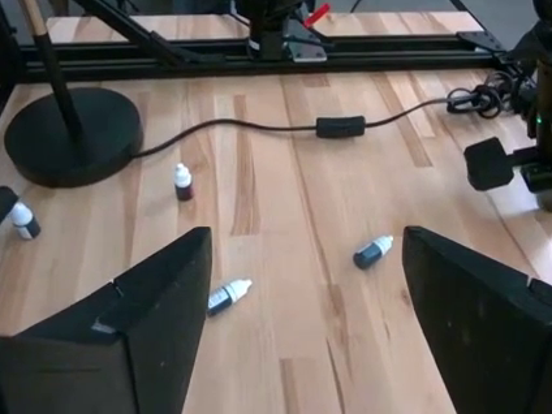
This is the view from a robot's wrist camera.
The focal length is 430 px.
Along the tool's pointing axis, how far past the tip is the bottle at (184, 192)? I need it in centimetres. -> roughly 32.3 centimeters
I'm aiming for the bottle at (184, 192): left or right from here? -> left
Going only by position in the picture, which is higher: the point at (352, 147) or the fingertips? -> the point at (352, 147)
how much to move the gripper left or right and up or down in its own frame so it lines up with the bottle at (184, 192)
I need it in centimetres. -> 11.0 centimeters left, 11.9 centimeters down
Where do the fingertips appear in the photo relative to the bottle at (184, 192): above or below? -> below
